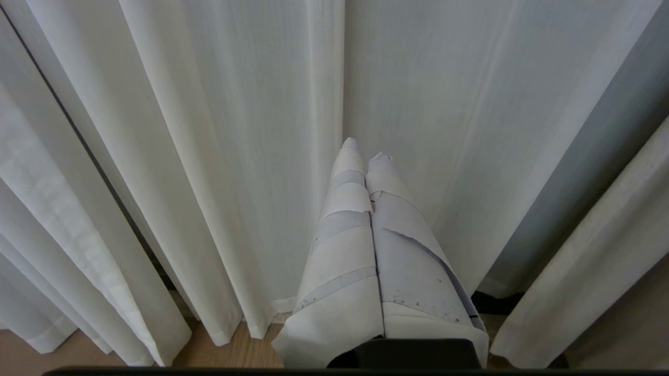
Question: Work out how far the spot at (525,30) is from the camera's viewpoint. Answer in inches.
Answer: 16.7 in

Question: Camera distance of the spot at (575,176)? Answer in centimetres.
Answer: 66.8 cm

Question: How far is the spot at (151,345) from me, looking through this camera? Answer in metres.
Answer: 0.765 m

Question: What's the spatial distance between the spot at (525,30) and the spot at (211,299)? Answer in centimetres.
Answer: 82.1 cm

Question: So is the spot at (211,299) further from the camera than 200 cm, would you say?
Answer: no

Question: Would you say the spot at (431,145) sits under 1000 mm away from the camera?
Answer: yes

